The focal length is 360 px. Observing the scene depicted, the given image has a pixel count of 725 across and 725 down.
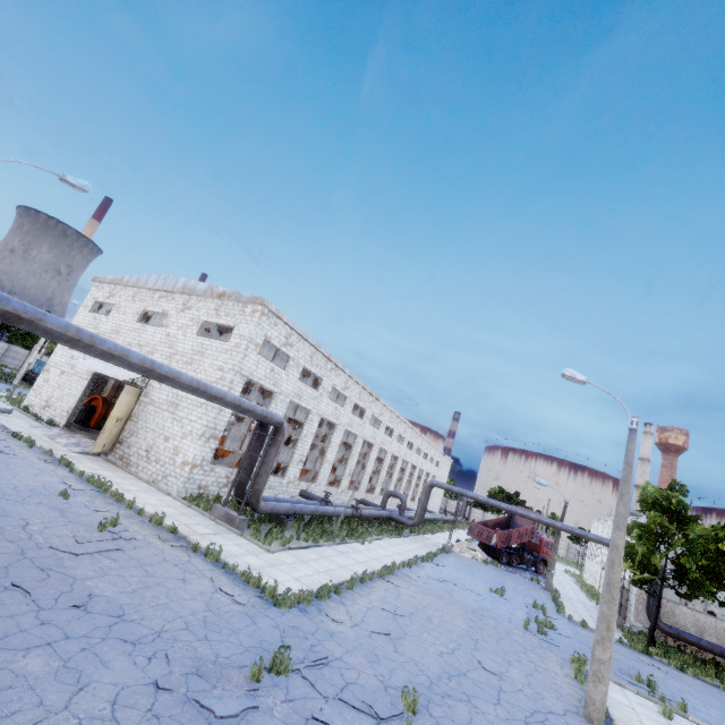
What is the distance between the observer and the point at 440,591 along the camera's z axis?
17.9 metres

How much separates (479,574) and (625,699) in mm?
13903

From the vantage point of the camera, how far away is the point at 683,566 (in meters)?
21.3

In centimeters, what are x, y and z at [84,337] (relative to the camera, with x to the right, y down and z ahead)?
(-731, -67, 953)

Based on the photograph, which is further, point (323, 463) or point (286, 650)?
point (323, 463)

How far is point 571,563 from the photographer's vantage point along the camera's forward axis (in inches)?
2680

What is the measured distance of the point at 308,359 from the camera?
2577 cm

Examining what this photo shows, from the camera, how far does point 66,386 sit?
25.6m

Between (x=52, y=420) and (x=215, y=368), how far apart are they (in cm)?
1311

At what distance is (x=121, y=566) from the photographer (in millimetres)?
9500

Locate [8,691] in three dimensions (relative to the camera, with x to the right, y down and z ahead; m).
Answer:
(-4.94, 4.59, 5.06)

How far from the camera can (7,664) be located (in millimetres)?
5477

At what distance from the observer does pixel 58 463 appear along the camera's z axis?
1633 centimetres

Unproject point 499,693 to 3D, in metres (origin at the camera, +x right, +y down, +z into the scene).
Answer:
(3.72, 9.04, 9.89)

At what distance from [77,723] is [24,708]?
0.72 m

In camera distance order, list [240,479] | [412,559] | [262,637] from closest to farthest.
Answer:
[262,637] → [240,479] → [412,559]

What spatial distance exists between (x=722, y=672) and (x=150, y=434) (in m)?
36.0

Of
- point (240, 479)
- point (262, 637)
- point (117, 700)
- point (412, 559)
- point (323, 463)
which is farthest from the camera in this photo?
point (323, 463)

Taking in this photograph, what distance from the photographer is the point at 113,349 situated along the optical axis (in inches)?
402

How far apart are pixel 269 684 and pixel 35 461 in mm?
15289

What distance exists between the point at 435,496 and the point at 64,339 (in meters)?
67.6

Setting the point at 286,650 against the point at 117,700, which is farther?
the point at 286,650

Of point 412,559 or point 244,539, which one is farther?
point 412,559
